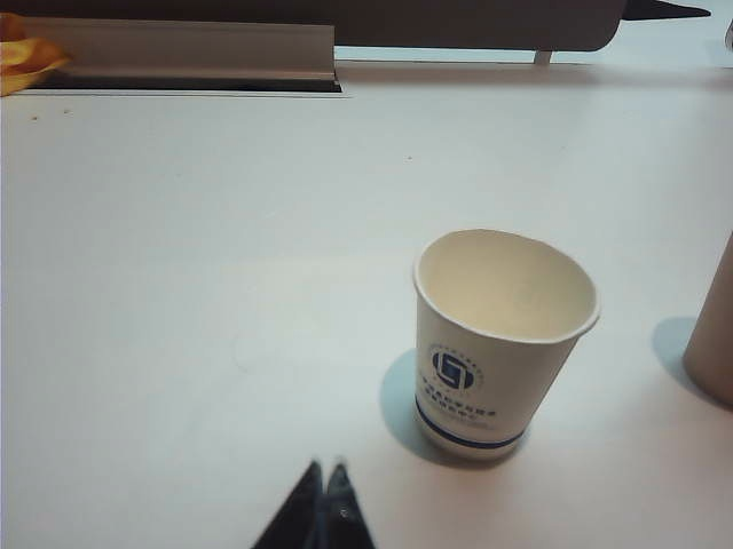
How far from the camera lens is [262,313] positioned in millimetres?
307

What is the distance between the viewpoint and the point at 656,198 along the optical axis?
453mm

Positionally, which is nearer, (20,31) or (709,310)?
(709,310)

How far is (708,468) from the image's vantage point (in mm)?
239

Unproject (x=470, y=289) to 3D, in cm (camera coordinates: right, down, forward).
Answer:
(4.5, 0.7, 24.7)

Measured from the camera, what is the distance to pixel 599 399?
26.8 centimetres

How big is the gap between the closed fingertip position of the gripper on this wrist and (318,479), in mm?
139

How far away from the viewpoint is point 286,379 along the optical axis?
0.878 feet

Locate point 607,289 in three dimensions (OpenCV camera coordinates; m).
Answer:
(0.152, 0.009, 0.344)

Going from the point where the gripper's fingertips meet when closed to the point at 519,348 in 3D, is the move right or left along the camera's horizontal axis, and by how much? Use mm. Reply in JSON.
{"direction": "right", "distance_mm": 58}

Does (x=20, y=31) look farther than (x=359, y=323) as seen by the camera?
Yes

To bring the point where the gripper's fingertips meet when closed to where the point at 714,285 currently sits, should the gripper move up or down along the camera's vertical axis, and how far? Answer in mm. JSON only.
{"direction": "up", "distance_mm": 33}

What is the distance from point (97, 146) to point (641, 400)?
476mm

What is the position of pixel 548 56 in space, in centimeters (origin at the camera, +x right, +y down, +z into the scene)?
(25.6, -32.8, 78.1)

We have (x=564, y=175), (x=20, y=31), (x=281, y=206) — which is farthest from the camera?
(x=20, y=31)

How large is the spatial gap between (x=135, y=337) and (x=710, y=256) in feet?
1.29

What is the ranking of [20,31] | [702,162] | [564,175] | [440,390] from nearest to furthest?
[440,390], [564,175], [702,162], [20,31]

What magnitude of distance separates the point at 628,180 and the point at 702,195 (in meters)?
0.06

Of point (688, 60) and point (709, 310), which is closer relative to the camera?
point (709, 310)

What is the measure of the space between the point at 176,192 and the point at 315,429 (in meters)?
0.26

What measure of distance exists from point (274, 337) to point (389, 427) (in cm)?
8.6

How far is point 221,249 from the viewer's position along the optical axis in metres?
0.36

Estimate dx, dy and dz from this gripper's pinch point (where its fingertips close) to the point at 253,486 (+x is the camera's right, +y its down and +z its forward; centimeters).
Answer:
(-4.2, 5.1, 12.5)

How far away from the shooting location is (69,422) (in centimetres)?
24.0

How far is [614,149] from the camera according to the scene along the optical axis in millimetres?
537

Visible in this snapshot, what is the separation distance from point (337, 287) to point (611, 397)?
16.8 centimetres

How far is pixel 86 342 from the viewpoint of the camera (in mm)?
281
